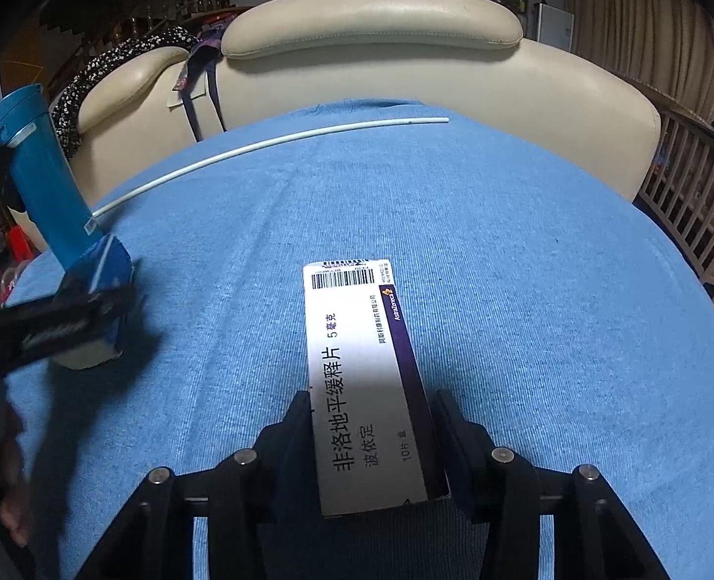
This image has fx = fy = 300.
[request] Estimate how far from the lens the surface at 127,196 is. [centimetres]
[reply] 31.5
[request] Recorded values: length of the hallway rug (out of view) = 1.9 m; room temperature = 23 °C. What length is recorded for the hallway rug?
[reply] The recorded length of the hallway rug is 1.9 m.
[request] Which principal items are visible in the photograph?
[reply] A medicine box, a blue bottle, a white rod, a blue and white box, and a cream padded seat
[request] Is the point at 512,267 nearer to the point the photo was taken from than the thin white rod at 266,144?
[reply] yes
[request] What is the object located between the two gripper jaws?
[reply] A white and purple medicine box
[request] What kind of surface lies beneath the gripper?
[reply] A blue fabric covering
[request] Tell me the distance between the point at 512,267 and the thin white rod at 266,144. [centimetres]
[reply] 32.7
